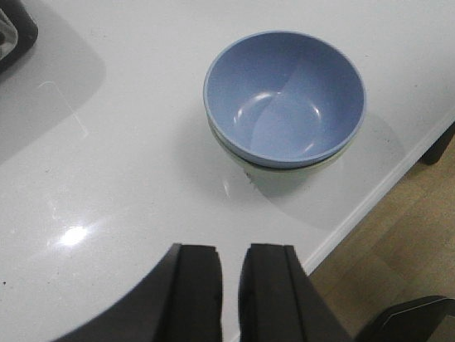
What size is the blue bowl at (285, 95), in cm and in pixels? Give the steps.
True size ≈ 13.1 cm
Opposite edges: (204, 100), (365, 100)
Size in the image = 365 − 204 = 161 px
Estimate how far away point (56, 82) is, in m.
0.458
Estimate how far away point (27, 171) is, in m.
0.407
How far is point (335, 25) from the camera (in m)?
0.458
